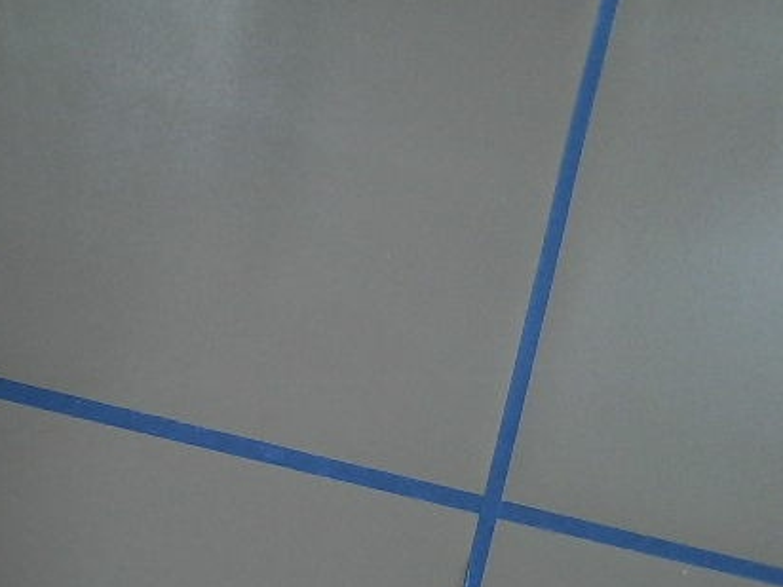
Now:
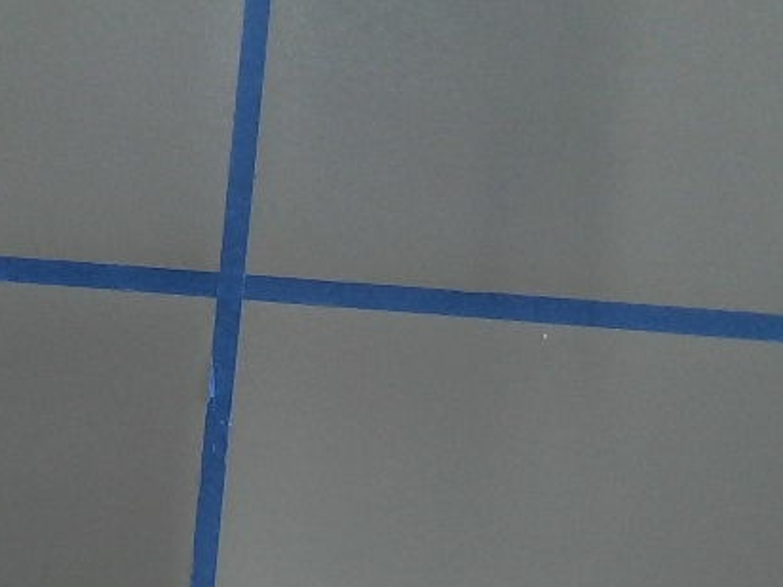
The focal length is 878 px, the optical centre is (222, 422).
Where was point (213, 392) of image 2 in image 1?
[467, 583]
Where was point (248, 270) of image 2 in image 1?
[504, 497]
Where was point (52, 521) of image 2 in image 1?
out of view
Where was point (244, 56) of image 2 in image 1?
[523, 342]
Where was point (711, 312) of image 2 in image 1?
[778, 570]
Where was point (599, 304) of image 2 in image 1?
[717, 555]
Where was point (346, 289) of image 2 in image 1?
[566, 521]
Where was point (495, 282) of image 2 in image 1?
[659, 531]
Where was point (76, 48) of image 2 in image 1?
[407, 310]
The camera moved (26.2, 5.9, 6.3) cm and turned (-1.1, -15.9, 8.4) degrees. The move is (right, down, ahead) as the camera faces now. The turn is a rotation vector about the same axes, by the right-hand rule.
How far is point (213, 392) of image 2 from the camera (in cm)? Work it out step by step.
In image 1: (467, 583)
Lens distortion: small
Corrected for the turn = (467, 583) rotated by (1.1, 15.9, -8.4) degrees = (782, 524)
Disparity in x = 782 - 213 = 569 px
Pixels from centre = 782 - 222 = 560 px
Depth = (focal length × move right - pixels from centre × move ahead) / disparity = (878 × 26.2 - 560 × 6.3) / 569 = (23003.6 - 3528) / 569 = 19475.6 / 569 = 34.2 cm
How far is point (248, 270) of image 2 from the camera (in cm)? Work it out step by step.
In image 1: (504, 497)
Lens distortion: small
Corrected for the turn = (504, 497) rotated by (1.1, 15.9, -8.4) degrees = (815, 422)
Disparity in x = 815 - 248 = 567 px
Pixels from centre = 815 - 222 = 593 px
Depth = (focal length × move right - pixels from centre × move ahead) / disparity = (878 × 26.2 - 593 × 6.3) / 567 = (23003.6 - 3735.9) / 567 = 19267.7 / 567 = 34.0 cm
